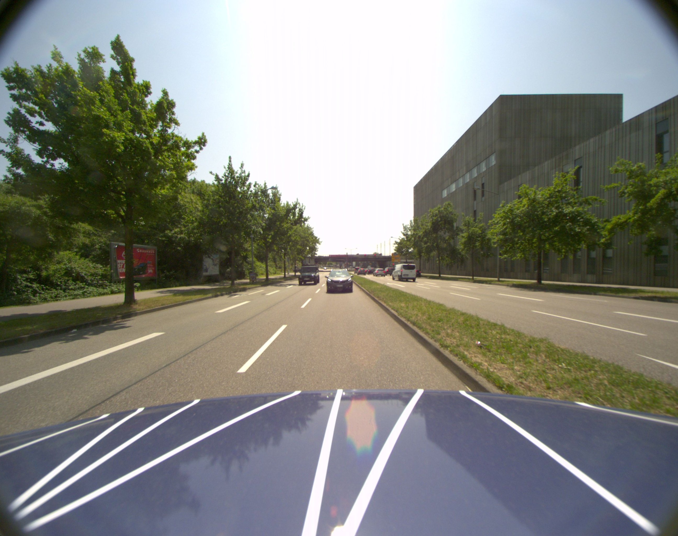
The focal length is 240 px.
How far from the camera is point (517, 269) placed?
31.8m

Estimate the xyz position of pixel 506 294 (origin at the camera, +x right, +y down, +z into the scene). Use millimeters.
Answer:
(10679, 1502, 15285)

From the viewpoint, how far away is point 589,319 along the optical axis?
7.59 meters

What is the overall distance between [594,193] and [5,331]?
3767 cm

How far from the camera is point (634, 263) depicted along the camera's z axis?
19237 millimetres

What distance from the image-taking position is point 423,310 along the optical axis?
7723 millimetres

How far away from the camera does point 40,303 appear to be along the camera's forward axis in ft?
40.0

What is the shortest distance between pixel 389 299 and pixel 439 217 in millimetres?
31716

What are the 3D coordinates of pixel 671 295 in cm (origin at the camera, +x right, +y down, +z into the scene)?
(1946, 144, 1400)

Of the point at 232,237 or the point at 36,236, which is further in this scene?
the point at 232,237

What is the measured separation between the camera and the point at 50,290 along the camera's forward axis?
46.0 feet

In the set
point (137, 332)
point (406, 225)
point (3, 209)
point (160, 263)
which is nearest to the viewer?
point (137, 332)

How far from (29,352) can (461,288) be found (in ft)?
70.6

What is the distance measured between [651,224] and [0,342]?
26.1 meters

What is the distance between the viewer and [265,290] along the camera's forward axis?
64.6 feet

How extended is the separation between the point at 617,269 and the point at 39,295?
136 ft

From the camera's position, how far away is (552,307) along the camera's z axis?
10.0 metres

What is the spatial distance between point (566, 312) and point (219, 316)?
499 inches

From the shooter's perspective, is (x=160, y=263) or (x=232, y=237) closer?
(x=232, y=237)

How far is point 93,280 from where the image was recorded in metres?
15.7

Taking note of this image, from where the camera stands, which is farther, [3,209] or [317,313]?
[3,209]

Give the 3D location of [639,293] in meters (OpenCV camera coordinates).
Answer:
(18.62, 1.42, 14.82)

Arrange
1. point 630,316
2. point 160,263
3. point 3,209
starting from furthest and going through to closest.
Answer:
point 160,263 → point 3,209 → point 630,316
